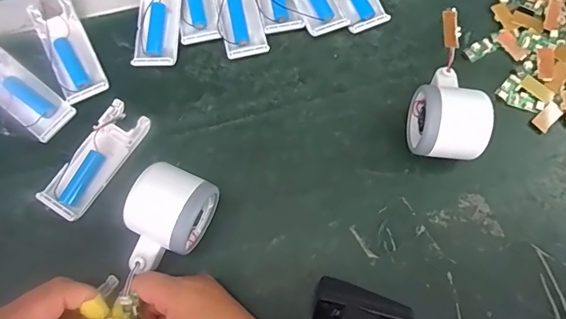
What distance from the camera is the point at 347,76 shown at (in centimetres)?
41.5

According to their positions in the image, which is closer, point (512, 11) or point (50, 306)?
point (50, 306)

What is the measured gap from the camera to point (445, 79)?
38.6 cm

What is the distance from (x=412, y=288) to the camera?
358 millimetres

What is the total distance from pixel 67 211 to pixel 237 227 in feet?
0.460

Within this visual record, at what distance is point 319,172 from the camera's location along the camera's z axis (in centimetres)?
38.8

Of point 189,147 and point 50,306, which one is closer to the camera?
point 50,306

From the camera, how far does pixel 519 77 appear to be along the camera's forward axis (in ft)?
1.354

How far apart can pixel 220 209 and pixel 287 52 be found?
0.529ft

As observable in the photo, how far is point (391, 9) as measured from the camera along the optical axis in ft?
1.425

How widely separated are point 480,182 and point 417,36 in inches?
5.96

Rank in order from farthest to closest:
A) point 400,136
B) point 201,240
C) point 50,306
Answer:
point 400,136
point 201,240
point 50,306

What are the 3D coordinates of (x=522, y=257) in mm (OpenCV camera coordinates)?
(200, 82, 367)

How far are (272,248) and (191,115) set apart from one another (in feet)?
0.461

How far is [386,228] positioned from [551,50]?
0.233 meters

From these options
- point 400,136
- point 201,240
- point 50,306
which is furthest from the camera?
point 400,136

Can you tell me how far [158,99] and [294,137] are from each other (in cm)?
12.9

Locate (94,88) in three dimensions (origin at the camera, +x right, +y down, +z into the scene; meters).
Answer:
(-0.170, -0.064, 0.397)

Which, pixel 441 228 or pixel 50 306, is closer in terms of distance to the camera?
pixel 50 306

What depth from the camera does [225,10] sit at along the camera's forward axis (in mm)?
418

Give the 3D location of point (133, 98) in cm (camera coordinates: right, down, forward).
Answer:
(-13.7, -5.5, 40.2)

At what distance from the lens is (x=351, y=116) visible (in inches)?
15.89

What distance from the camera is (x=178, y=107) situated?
0.399 metres
